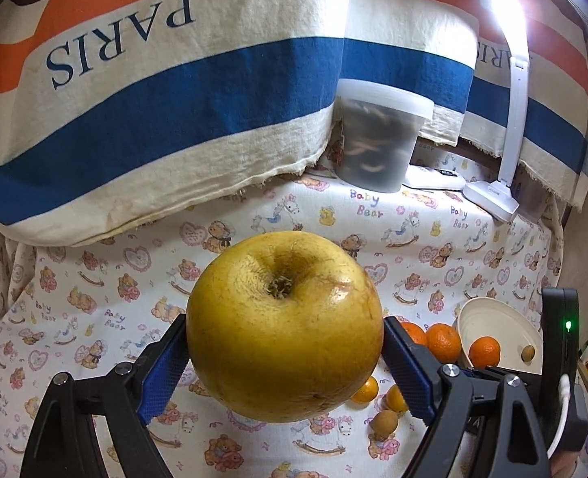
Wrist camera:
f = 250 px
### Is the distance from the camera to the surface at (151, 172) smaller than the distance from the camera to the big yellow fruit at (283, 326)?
No

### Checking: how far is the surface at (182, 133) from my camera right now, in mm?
Approximately 154 millimetres

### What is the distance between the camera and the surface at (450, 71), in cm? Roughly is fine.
Approximately 20 centimetres

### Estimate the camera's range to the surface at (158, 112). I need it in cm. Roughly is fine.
Approximately 14 centimetres

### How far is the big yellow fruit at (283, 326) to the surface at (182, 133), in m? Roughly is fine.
Approximately 0.15 metres

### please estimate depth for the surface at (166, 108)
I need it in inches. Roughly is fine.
Approximately 6 inches

